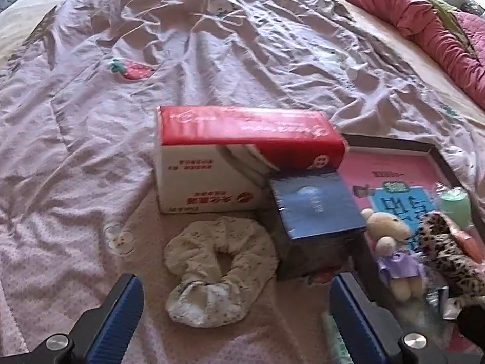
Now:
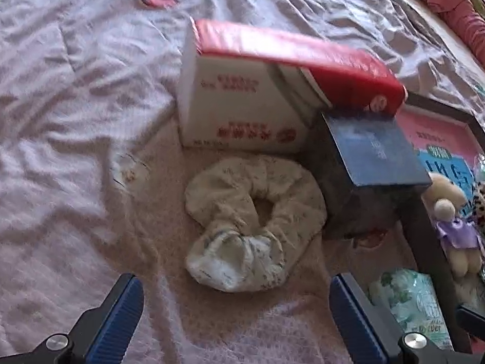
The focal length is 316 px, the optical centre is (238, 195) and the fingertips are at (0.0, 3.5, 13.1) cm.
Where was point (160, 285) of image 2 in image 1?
[147, 324]
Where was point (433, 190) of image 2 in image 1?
[375, 230]
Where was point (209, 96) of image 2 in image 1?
[175, 175]
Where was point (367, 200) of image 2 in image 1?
[309, 248]
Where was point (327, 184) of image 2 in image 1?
[278, 236]
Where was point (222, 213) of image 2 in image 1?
[190, 268]
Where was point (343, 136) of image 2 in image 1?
[286, 197]
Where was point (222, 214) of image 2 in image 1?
[190, 269]
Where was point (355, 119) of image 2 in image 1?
[301, 177]
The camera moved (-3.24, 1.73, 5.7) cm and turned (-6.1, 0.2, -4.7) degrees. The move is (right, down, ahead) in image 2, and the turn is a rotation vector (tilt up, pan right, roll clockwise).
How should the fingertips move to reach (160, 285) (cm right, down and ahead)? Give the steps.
Same point in image 1: (147, 324)
Lens distortion: too large to triangulate
Depth by eye ≈ 17.2 cm
Right of the camera ≈ -4.5 cm
Down from the camera ≈ 5.2 cm
Offset = (right, down, depth) - fingertips = (-4.5, 5.2, 17.2) - (0.0, 3.5, 13.1) = (-4.5, 1.7, 4.1) cm
Between the fingers? no
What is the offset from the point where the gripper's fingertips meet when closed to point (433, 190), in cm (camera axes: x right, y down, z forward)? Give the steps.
Same point in image 1: (375, 230)
Lens distortion: too large to triangulate
Depth by eye ≈ 22.6 cm
Right of the camera ≈ 16.1 cm
Down from the camera ≈ -0.4 cm
Offset = (right, down, depth) - fingertips = (16.1, -0.4, 22.6) - (0.0, 3.5, 13.1) = (16.1, -3.9, 9.5) cm
Between the fingers? no
